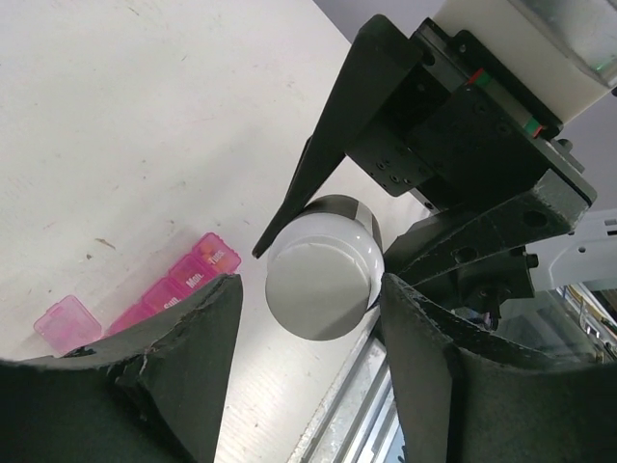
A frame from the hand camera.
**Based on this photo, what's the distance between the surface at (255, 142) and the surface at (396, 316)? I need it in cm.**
34.1 cm

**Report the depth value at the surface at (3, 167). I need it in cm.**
28.2 cm

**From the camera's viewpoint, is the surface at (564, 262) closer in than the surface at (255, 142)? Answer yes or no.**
Yes

